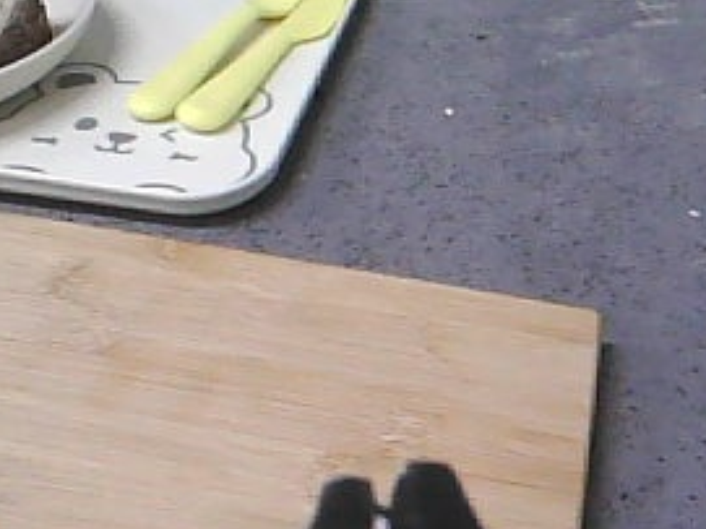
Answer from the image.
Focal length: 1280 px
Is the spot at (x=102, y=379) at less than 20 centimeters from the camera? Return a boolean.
False
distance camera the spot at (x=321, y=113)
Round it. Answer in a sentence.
From the viewpoint of this photo, the spot at (x=321, y=113) is 55 centimeters away.
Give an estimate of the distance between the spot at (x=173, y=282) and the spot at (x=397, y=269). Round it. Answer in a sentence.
Going straight from the spot at (x=173, y=282) to the spot at (x=397, y=269) covers 8 centimeters.
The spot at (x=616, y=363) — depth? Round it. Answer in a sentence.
From the viewpoint of this photo, the spot at (x=616, y=363) is 42 centimeters away.
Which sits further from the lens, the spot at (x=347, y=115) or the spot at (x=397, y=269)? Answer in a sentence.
Checking the spot at (x=397, y=269) against the spot at (x=347, y=115), the farther from the camera turns out to be the spot at (x=347, y=115).
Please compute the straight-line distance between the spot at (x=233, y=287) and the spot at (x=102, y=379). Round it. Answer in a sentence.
The segment joining the spot at (x=233, y=287) and the spot at (x=102, y=379) has a length of 6 centimeters.
